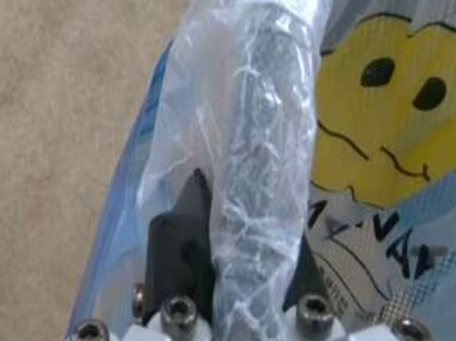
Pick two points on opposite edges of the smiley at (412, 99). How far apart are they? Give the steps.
Actual span ≈ 7.0 cm
Edge pixels: (408, 197), (415, 32)
Span in pixels = √((415 - 408)² + (197 - 32)²) = 165 px
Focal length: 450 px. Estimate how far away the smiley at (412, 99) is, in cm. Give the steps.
Depth = focal length × actual span / span in pixels = 450 × 7.0 / 165 = 19.1 cm
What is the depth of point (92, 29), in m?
0.639
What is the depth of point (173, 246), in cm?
11.3
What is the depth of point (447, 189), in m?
0.207
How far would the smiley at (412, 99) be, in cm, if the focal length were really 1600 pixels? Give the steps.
Depth = focal length × actual span / span in pixels = 1600 × 7.0 / 165 = 67.9 cm
